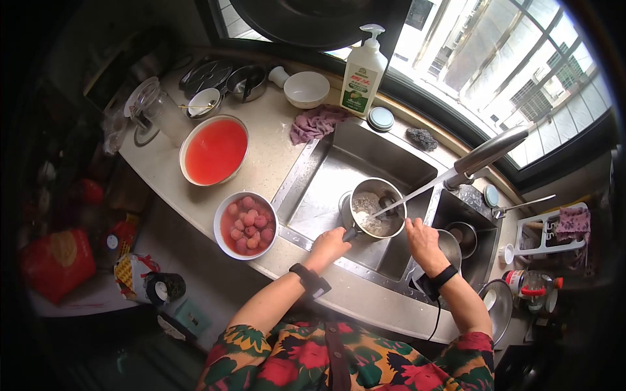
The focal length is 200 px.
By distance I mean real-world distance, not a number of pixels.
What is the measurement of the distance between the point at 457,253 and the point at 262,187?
27.66 inches

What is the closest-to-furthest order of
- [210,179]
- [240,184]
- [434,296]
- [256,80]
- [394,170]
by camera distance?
[434,296] < [210,179] < [240,184] < [256,80] < [394,170]

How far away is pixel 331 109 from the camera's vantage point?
0.576 metres

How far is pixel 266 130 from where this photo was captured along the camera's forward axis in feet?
1.799

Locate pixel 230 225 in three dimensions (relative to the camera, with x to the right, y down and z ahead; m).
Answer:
(-0.202, 0.069, 0.417)

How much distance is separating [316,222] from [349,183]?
0.182m

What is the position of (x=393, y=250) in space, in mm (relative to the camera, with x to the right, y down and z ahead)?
(259, 196, 650)

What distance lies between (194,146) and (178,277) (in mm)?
1118

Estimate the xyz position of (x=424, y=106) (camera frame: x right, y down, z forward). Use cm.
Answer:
(35.6, -30.0, 56.6)

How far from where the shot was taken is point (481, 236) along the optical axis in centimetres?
57.1

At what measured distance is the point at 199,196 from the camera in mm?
490

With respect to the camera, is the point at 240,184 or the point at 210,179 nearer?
the point at 210,179

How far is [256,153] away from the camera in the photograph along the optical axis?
526 mm

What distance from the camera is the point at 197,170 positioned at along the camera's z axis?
0.426m

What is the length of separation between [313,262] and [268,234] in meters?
0.118

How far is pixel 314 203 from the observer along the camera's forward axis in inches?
26.92

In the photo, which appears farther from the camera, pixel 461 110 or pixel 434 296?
pixel 461 110

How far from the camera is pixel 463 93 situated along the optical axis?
605 mm

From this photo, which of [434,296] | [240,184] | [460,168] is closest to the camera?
[460,168]

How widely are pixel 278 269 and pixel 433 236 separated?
367mm

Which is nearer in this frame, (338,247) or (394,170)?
(338,247)

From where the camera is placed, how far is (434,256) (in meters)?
0.359

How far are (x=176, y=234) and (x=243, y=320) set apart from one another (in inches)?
43.29
